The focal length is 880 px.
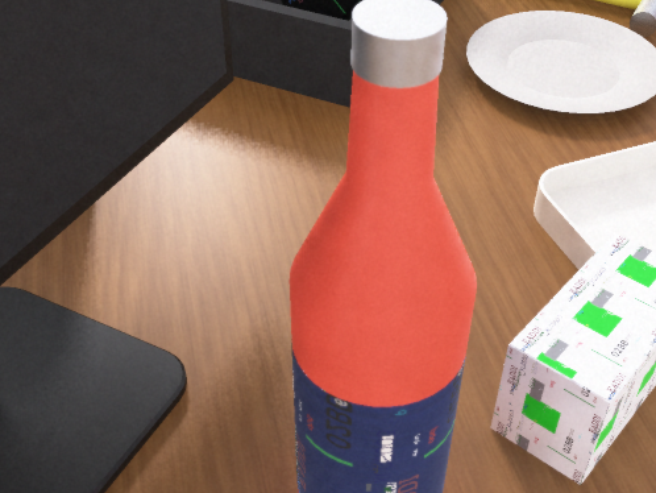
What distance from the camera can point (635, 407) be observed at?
0.53 metres

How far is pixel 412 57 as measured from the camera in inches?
10.79

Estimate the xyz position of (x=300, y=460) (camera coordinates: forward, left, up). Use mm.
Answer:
(419, 13, -102)

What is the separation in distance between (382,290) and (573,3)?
70.9cm

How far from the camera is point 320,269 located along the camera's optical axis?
0.33 meters

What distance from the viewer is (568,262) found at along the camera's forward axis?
636 mm

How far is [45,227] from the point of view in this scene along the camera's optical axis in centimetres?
50.2

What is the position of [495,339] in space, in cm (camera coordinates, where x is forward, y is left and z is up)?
(58.1, -11.1, -6.2)

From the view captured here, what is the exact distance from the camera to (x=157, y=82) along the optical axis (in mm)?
556

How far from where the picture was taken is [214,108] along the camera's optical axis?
782 millimetres

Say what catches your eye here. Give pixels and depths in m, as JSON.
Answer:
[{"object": "bottle", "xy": [381, 313], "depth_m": 0.325}, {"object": "box", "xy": [594, 355], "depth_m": 0.470}]

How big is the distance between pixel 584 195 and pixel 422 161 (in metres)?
0.42

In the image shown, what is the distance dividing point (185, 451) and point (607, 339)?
25.0cm

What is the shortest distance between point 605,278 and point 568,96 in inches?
12.65

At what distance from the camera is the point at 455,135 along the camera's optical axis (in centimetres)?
75.4
